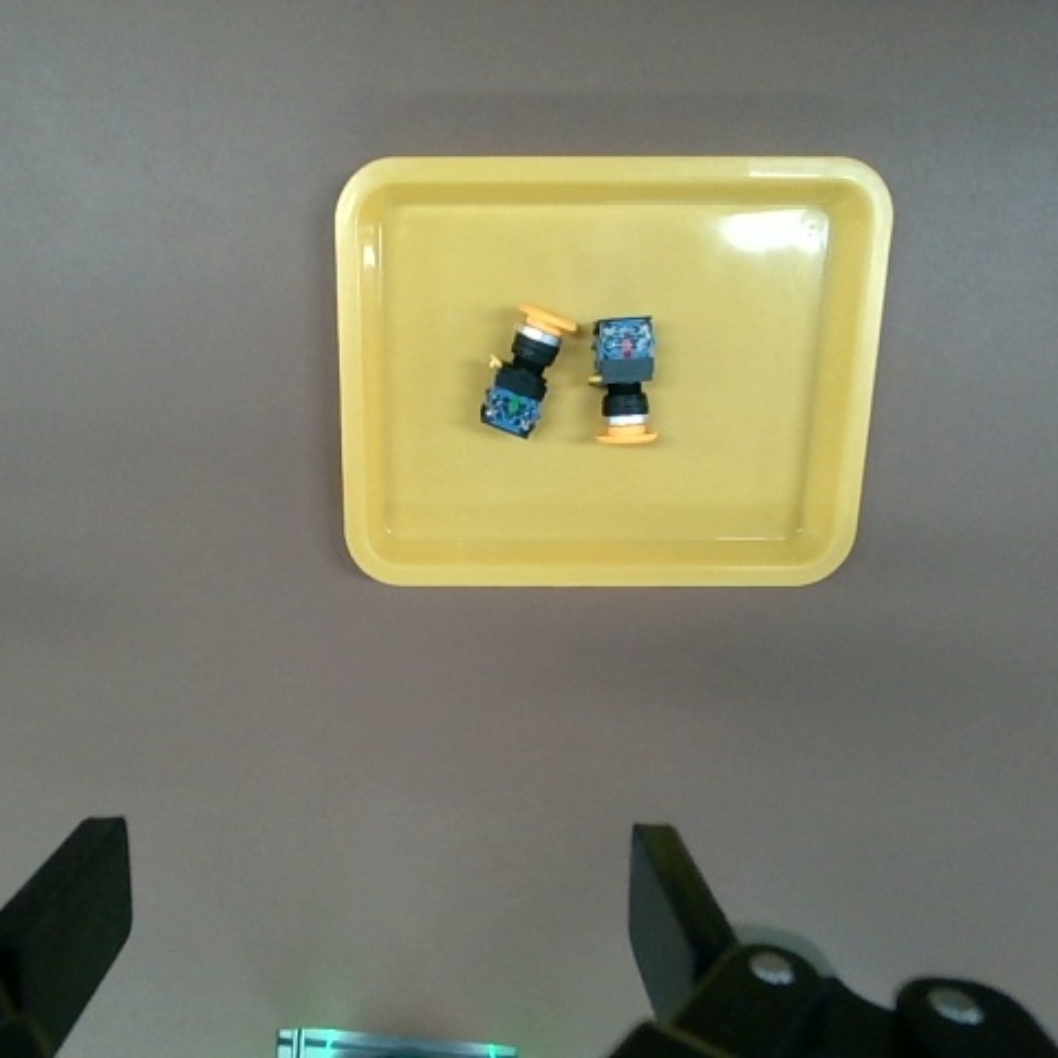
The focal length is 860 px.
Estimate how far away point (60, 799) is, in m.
0.638
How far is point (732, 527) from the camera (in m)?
0.581
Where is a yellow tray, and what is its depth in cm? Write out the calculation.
Pixel: (754, 258)
Edge pixels: (340, 371), (873, 371)
Apparent span = 873 - 340 = 533 px
Actual span ≈ 33.3 cm
Distance from the camera = focal length * actual span / apparent span = 860 * 33.3 / 533 = 53.7 cm
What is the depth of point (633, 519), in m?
0.580
